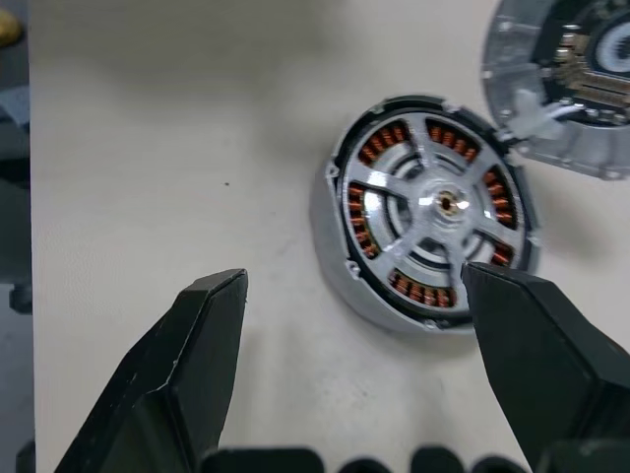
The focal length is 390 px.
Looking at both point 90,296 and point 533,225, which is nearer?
point 90,296

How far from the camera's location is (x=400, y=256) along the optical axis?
0.140 m

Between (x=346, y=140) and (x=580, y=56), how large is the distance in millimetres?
89

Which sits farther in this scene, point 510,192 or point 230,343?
point 510,192

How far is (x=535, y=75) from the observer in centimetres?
14.6

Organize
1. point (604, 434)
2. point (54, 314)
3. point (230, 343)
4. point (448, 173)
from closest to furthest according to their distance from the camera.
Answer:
point (604, 434), point (230, 343), point (54, 314), point (448, 173)

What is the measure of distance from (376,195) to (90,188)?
0.340ft

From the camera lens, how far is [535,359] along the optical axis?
0.239 feet

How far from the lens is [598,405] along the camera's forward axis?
2.34 inches

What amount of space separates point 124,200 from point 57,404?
0.069 meters

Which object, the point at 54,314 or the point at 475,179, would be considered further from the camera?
the point at 475,179

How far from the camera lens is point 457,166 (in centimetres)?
15.7

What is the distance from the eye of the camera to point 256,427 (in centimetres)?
13.5

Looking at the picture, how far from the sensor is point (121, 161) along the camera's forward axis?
0.468ft

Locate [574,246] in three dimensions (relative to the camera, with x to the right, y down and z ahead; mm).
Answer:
(134, 5, 198)

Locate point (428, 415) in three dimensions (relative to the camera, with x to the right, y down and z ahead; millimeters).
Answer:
(46, 71, 154)

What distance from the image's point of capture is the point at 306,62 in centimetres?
17.5

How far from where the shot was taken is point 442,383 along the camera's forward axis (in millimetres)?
160

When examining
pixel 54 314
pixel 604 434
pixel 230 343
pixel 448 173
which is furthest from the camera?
pixel 448 173

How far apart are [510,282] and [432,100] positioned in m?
0.097

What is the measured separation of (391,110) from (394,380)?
10.6 cm

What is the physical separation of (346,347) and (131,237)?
0.090 metres

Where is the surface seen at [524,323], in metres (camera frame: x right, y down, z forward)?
(0.042, 0.017, 0.077)
